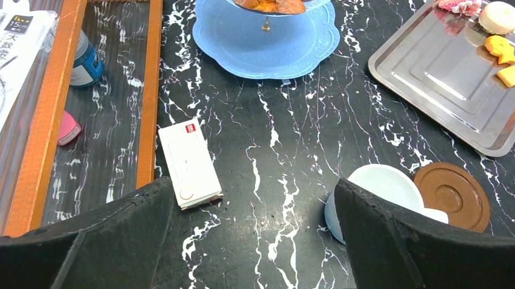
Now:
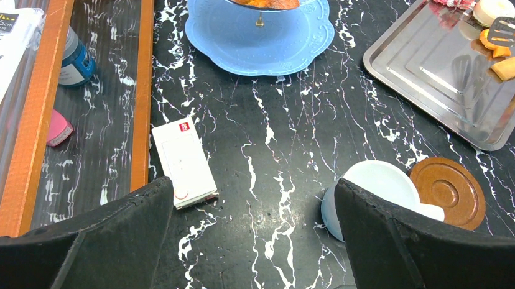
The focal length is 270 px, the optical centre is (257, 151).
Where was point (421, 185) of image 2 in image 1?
[425, 190]
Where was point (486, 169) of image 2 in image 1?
[490, 175]
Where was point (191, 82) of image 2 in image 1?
[198, 85]
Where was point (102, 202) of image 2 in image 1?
[107, 202]
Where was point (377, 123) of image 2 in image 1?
[381, 127]
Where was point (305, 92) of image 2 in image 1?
[310, 96]
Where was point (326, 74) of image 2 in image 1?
[331, 78]
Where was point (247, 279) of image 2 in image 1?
[250, 280]
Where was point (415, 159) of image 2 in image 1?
[419, 164]
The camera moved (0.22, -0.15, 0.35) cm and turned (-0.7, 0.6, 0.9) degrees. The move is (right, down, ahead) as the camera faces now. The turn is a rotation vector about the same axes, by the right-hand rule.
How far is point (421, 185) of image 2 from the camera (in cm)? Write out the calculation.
In image 1: (425, 190)
Lens distortion: small
Corrected for the turn = (425, 190) rotated by (0.7, -0.6, -0.9) degrees = (421, 184)
Disparity in y = 184 - 185 = -1 px, too small to triangulate
Depth ~ 37.7 cm
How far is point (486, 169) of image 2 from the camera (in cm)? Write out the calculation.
In image 1: (490, 175)
Lens distortion: small
Corrected for the turn = (490, 175) rotated by (0.7, -0.6, -0.9) degrees = (485, 168)
Disparity in x = 485 - 486 = -1 px, too small to triangulate
Depth ~ 40.3 cm
